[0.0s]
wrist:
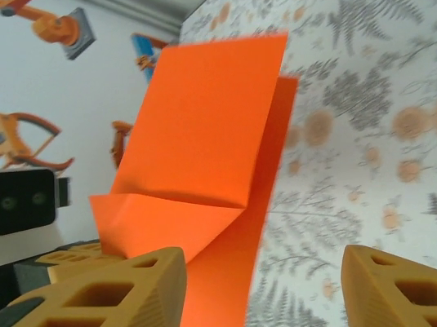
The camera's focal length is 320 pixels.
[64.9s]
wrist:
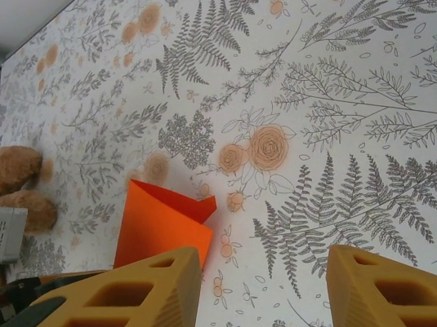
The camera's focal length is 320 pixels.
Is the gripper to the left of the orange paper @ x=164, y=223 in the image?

No

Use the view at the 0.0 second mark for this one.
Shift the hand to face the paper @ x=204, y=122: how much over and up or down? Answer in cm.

3.2 cm to the left, then 0.4 cm up

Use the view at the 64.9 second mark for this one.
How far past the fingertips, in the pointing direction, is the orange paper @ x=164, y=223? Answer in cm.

15.5 cm

